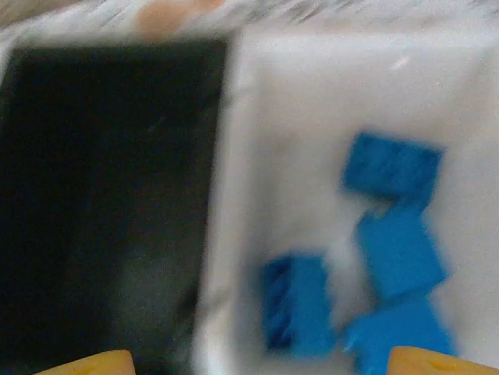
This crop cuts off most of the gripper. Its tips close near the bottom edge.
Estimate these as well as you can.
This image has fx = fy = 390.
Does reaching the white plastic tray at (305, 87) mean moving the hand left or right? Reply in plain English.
Relative to the gripper, the white plastic tray at (305, 87) is on the right.
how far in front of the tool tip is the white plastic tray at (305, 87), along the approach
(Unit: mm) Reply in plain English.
The forward offset of the white plastic tray at (305, 87) from the gripper's fingertips along the gripper's pointing direction is 133 millimetres.
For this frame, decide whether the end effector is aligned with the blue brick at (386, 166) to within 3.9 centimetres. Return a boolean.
false
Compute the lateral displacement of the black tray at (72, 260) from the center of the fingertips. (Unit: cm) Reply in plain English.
Lining my fingers up with the black tray at (72, 260) takes a sideways move of 11.3 centimetres to the left.
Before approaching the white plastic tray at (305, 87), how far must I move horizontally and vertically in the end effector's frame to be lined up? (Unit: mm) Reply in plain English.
To line the gripper up with the white plastic tray at (305, 87) in its own frame, it should move 24 millimetres to the right and 51 millimetres up.
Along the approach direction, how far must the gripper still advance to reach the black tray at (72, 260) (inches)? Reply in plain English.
The approach-axis offset between the TCP and the black tray at (72, 260) is 5.3 inches.
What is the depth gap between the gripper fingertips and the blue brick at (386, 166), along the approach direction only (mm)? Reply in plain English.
The forward distance from the fingertips along the gripper's axis to the blue brick at (386, 166) is 128 millimetres.
